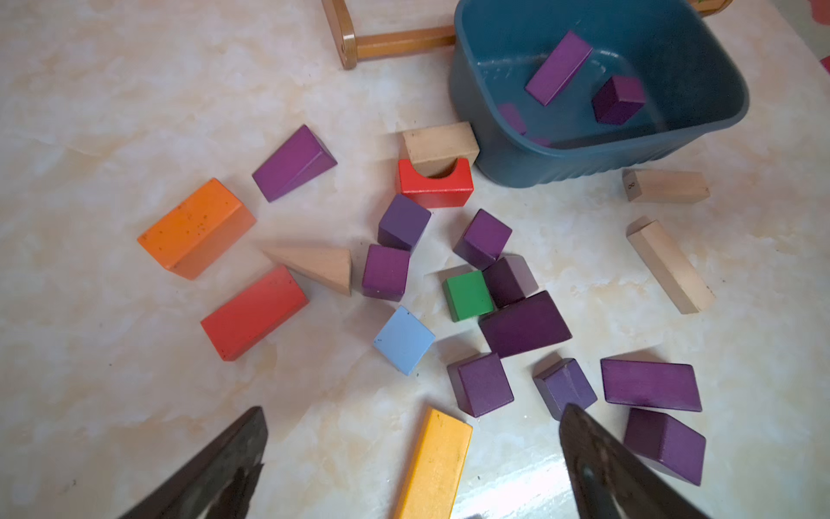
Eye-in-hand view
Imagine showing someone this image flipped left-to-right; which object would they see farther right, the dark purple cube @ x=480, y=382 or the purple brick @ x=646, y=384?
the dark purple cube
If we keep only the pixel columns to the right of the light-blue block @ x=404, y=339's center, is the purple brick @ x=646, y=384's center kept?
yes
